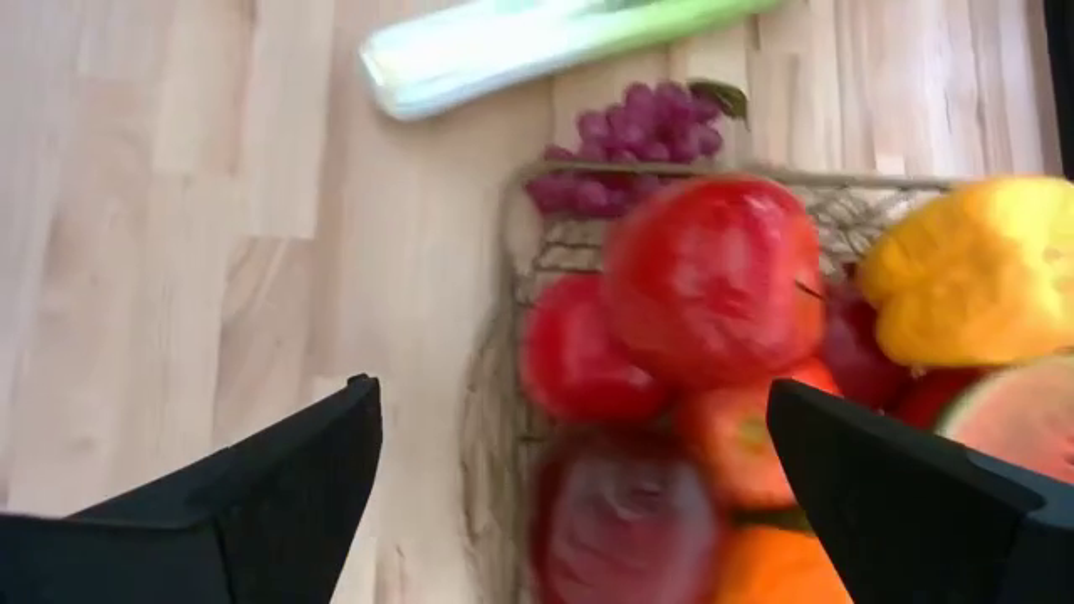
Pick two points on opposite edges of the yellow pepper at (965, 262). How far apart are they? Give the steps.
Actual span ≈ 7.0 cm
Edge pixels: (965, 187), (965, 364)
Span in the image = 364 − 187 = 177 px
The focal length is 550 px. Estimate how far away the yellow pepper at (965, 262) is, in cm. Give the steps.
Depth = focal length × actual span ÷ span in the image = 550 × 7.0 ÷ 177 = 21.8 cm
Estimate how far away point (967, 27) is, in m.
0.402
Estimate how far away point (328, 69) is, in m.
0.325
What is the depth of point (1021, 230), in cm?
19.8
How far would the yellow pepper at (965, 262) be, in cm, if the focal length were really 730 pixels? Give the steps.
Depth = focal length × actual span ÷ span in the image = 730 × 7.0 ÷ 177 = 28.9 cm
